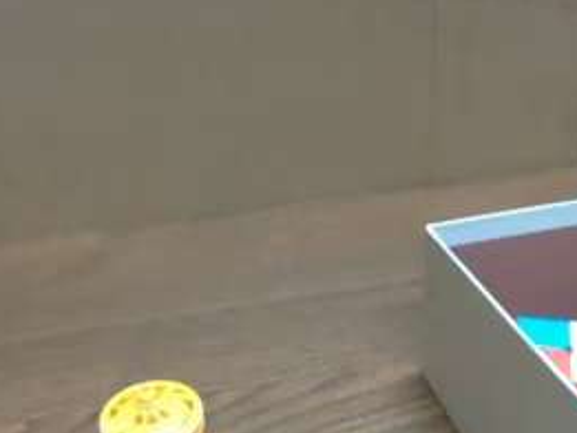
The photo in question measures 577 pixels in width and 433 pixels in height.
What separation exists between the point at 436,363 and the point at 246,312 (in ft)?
0.472

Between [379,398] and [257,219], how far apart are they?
0.252 meters

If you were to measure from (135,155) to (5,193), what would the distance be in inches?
4.26

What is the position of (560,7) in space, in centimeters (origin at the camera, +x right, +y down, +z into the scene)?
(21.9, -16.7, 60.0)

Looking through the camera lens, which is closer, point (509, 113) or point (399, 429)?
point (399, 429)

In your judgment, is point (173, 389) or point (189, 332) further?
point (189, 332)

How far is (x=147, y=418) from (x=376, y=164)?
0.349 meters

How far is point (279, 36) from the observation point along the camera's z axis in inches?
22.28

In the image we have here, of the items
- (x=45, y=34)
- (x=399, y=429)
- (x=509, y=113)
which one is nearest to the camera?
(x=399, y=429)

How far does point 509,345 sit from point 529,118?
15.61 inches

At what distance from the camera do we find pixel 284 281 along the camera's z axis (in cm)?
50.2

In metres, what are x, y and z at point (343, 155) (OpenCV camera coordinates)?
(0.046, -0.050, 0.615)

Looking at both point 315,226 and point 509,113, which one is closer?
point 315,226

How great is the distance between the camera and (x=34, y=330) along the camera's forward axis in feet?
1.526

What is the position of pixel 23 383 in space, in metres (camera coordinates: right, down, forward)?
(-0.156, 0.098, 0.411)

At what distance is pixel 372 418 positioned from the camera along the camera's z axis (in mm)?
364

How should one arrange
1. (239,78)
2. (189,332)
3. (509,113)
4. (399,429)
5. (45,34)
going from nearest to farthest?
1. (399,429)
2. (189,332)
3. (45,34)
4. (239,78)
5. (509,113)

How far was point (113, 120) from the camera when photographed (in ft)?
1.860

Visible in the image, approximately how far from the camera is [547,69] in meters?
0.619

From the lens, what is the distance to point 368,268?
20.07 inches

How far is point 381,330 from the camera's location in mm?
437

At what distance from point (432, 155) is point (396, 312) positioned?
21.6 centimetres

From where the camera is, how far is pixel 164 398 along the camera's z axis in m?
0.349
